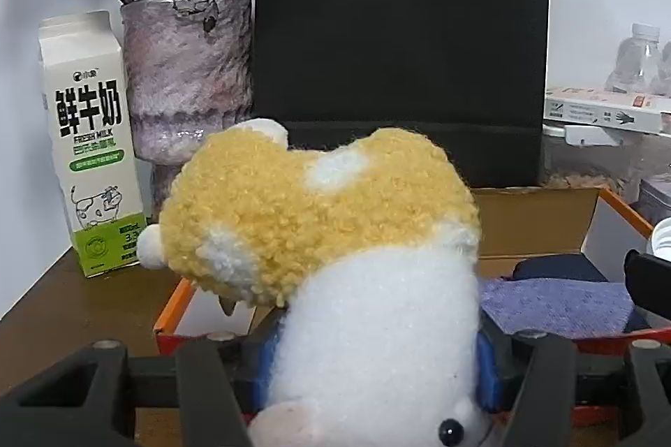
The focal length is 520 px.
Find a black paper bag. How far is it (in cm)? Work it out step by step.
Position in the image: (406, 13)
Edge pixels: (254, 33), (545, 44)
Span in pixels = √((545 − 254)² + (44 − 33)²) = 291 px
True span ≈ 24.7 cm
Distance from the camera = focal length × true span / span in pixels = 520 × 24.7 / 291 = 44.1 cm
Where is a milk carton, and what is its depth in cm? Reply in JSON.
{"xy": [84, 70], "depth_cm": 37.8}
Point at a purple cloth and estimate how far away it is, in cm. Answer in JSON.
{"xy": [572, 309], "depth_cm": 32.6}
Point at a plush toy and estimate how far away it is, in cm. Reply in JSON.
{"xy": [359, 237], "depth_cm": 12.7}
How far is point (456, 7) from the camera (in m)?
0.413
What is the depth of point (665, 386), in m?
0.084
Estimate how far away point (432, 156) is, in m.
0.147
